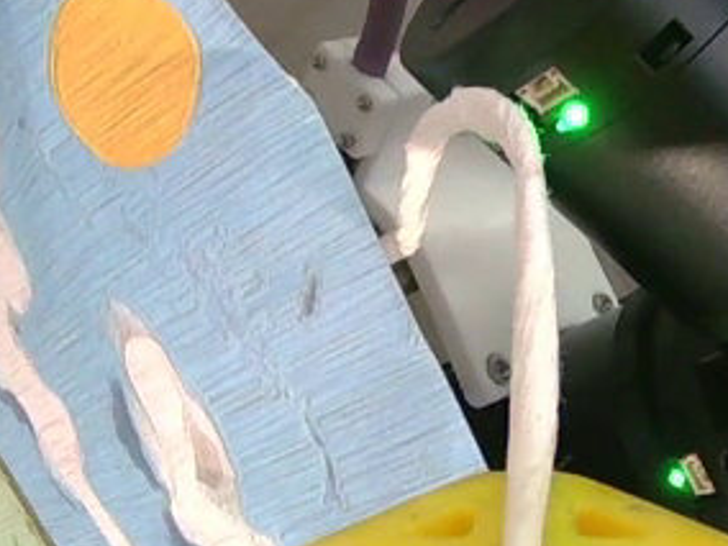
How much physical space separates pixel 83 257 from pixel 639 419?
0.314 feet

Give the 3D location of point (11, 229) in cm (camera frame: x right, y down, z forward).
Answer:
(-6.1, -0.8, 18.8)

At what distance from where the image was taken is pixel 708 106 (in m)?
0.108

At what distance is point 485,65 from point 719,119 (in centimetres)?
2.7

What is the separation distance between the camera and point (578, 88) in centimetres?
10.9

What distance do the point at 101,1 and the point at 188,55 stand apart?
2.1 cm

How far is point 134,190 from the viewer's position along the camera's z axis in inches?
6.21

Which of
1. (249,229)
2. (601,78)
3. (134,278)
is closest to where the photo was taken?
(601,78)

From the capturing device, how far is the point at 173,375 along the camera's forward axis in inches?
6.53

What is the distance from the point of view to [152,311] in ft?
0.538

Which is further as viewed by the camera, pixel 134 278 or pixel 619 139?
pixel 134 278

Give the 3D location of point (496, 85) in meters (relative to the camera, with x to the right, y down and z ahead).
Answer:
(0.015, -0.021, 0.113)

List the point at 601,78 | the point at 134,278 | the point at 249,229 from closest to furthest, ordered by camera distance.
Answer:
1. the point at 601,78
2. the point at 249,229
3. the point at 134,278

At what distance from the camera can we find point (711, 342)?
15.8 cm

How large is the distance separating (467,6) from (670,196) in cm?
3.5

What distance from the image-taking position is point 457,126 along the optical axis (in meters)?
0.117

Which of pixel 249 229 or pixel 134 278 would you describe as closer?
pixel 249 229

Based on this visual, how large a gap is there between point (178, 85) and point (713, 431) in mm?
98

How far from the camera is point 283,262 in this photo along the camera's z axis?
14.2cm

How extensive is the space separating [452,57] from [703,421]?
79mm

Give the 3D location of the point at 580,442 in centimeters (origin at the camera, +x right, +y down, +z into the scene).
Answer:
(3.8, 3.0, 17.8)

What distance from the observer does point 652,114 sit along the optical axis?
0.109 metres
